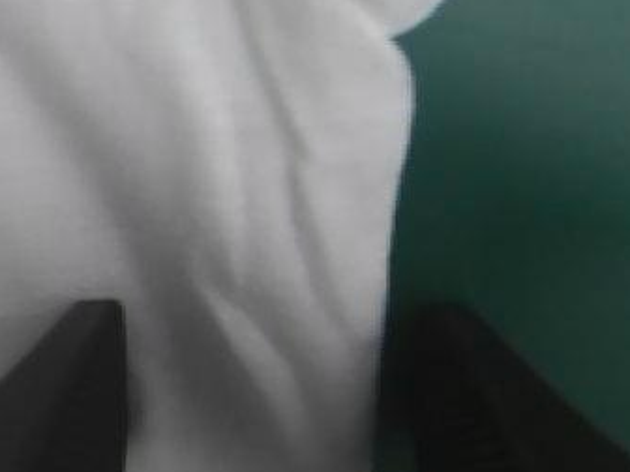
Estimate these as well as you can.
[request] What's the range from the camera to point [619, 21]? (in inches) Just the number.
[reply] 4.1
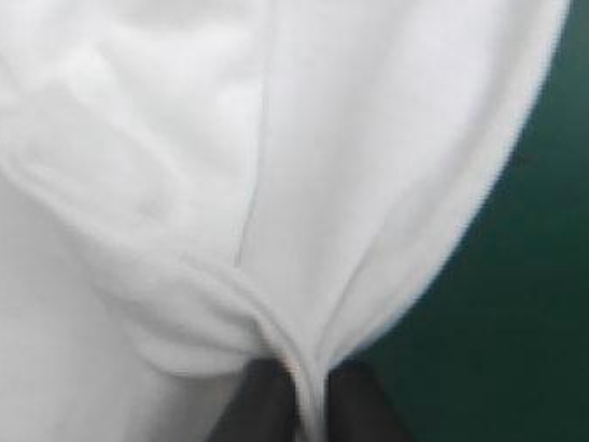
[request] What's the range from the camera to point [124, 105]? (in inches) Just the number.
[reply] 5.1
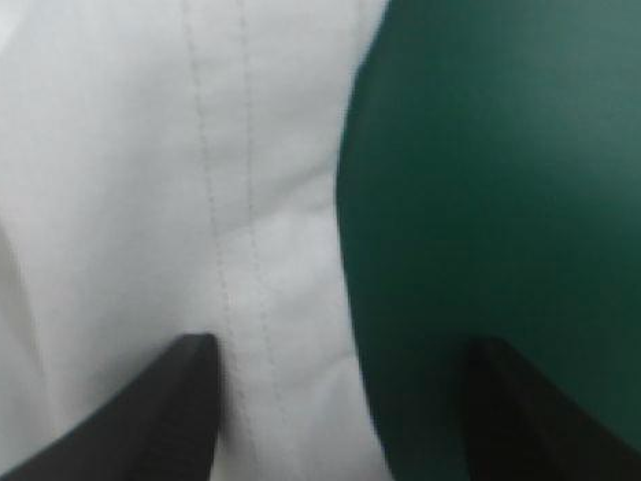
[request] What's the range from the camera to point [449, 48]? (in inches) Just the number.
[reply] 4.0
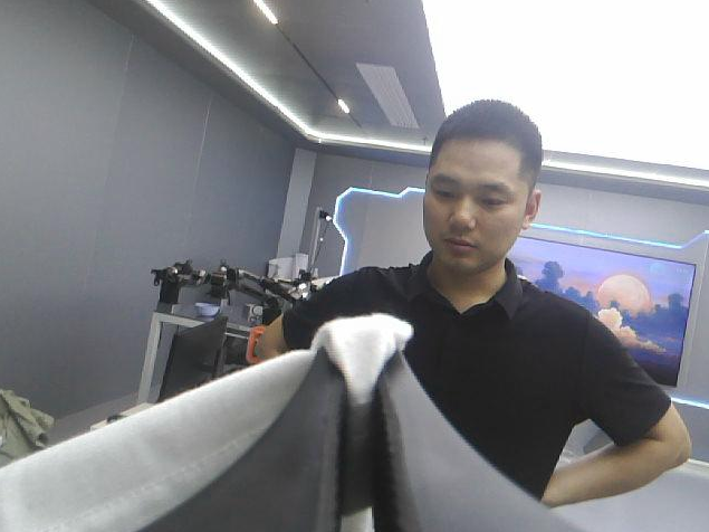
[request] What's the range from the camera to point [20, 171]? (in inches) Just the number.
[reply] 117.1
